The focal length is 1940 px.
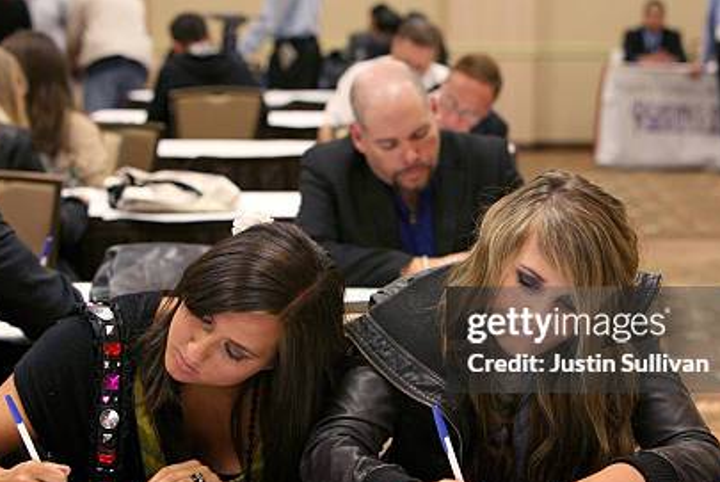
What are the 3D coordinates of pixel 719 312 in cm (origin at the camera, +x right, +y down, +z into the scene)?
(55, 11, 298)

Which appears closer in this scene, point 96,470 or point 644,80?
point 96,470

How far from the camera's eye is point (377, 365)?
2999 mm

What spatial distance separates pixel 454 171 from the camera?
516cm

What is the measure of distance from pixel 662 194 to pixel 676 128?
7.05 feet

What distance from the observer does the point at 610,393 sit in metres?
2.96

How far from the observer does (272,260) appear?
2.87 m

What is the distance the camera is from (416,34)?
26.9 ft

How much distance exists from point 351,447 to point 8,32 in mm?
9382

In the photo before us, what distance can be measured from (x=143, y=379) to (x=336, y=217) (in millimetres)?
2190

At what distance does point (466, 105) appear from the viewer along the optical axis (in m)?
6.87

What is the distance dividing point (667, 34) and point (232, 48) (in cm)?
598

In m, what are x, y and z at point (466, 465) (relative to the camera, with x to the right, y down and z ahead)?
(0.17, 0.35, 3.02)

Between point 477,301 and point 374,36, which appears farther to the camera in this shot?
point 374,36

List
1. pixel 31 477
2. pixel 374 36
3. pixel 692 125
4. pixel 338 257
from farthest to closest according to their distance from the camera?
pixel 692 125
pixel 374 36
pixel 338 257
pixel 31 477

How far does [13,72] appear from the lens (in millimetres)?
6464

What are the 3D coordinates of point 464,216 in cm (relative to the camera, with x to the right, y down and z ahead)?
(28, -7, 515)

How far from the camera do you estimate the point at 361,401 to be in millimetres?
2988

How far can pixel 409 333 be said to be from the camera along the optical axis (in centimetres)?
298

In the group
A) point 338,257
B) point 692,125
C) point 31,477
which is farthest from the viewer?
point 692,125

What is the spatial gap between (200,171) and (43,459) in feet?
16.5

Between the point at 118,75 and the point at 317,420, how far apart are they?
9.81 metres
